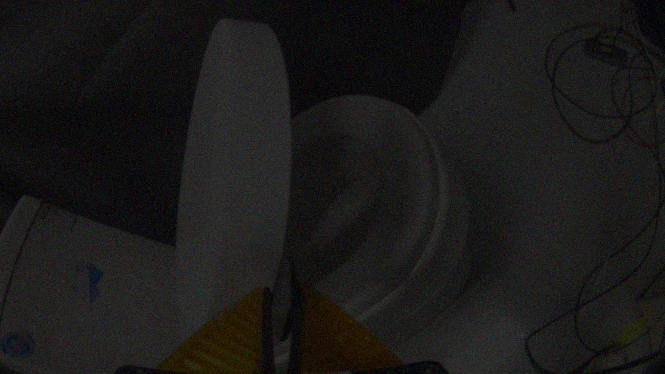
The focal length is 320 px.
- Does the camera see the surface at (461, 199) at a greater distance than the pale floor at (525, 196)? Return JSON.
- {"estimate": false}
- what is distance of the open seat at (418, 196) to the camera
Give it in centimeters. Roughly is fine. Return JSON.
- {"estimate_cm": 28}
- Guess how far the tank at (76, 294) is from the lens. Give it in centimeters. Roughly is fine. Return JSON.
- {"estimate_cm": 32}
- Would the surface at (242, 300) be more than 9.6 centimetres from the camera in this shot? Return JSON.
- {"estimate": true}
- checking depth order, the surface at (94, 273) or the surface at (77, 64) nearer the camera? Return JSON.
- {"estimate": "surface at (94, 273)"}
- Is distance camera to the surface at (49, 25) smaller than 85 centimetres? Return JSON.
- {"estimate": true}
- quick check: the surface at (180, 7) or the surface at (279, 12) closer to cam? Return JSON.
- {"estimate": "surface at (180, 7)"}
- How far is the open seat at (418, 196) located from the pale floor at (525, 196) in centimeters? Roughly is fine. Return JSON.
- {"estimate_cm": 36}
